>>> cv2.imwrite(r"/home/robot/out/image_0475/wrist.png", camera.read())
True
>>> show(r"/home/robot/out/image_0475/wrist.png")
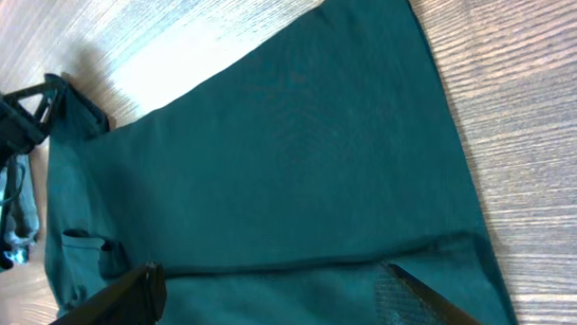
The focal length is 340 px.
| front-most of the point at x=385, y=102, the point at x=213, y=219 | point at x=385, y=102 |
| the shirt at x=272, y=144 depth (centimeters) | 28.1 |
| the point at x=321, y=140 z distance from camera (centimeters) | 25.8 |
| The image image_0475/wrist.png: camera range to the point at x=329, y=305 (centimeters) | 27.6 |
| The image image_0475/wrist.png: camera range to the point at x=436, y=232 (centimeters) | 22.5 |
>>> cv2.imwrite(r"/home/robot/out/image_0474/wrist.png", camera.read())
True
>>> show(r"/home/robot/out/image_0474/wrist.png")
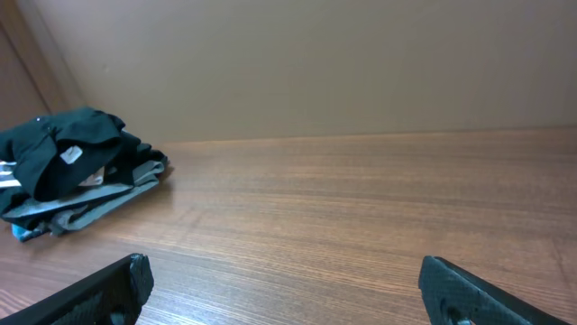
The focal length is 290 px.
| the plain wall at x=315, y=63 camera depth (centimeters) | 57.9 |
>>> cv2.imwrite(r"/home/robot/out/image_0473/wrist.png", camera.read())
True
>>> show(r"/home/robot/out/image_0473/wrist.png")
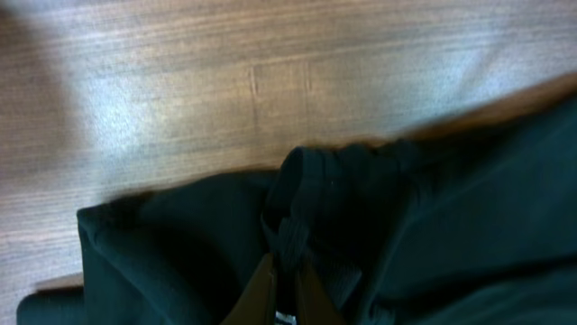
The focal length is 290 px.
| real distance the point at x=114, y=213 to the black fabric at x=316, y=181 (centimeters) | 13.2 |
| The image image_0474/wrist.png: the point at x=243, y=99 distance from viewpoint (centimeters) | 68.6 |
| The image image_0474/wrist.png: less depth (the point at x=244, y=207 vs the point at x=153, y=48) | point at x=244, y=207 |
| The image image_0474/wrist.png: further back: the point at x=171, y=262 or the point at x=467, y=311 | point at x=171, y=262 |
